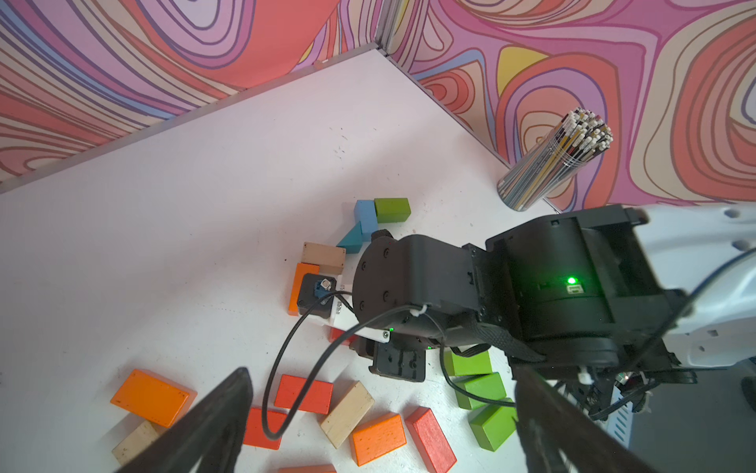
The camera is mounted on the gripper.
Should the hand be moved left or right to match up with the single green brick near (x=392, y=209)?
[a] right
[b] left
a
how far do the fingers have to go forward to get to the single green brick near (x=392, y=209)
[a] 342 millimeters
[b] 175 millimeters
a
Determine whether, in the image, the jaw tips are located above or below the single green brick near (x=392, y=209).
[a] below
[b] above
a
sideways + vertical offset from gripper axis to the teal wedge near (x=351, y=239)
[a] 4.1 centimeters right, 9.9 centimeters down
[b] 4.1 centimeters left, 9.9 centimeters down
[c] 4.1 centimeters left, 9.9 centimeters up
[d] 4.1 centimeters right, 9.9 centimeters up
b
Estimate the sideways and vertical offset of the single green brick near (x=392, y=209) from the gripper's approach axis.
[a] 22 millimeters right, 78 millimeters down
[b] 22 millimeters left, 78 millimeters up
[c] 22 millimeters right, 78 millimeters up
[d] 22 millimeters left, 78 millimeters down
a
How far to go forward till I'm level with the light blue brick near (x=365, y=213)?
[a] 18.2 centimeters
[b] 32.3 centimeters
b
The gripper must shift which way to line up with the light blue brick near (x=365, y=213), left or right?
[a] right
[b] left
b
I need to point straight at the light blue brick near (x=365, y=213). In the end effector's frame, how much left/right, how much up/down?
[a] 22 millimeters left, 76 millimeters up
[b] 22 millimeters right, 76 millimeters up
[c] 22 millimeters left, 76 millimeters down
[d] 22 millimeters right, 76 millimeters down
c
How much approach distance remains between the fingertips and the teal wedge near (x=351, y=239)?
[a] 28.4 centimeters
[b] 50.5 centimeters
a
